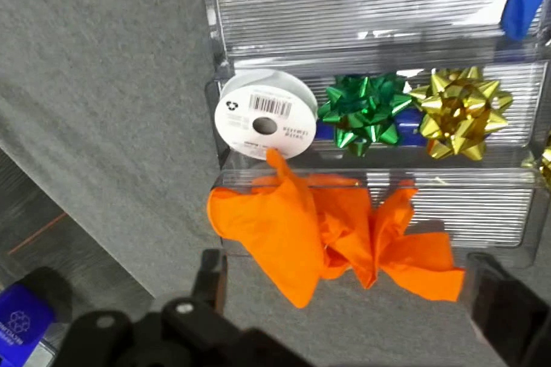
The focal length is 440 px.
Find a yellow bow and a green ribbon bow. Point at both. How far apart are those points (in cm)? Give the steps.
Yellow bow: pixel (460, 115), depth ≈ 31.5 cm
Green ribbon bow: pixel (365, 109), depth ≈ 33.0 cm
Offset across the image ≈ 6.5 cm
Depth offset = 33.0 - 31.5 = 1.5 cm
Total distance = √(offset across the image² + depth offset²) = √(6.5² + 1.5²) = 6.7 cm
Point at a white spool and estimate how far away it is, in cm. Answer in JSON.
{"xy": [267, 121], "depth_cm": 35.3}
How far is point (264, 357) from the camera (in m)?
0.090
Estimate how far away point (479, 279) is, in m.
0.150
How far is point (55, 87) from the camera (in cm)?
45.8
